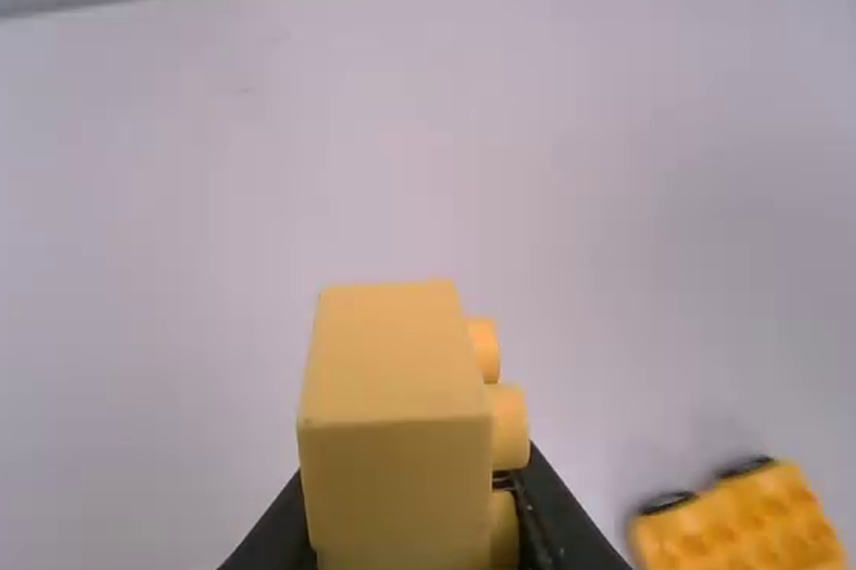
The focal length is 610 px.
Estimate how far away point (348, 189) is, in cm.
34.0
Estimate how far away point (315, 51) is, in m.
0.377
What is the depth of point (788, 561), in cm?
26.7
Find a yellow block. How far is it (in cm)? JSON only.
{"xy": [394, 420], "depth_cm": 5.9}
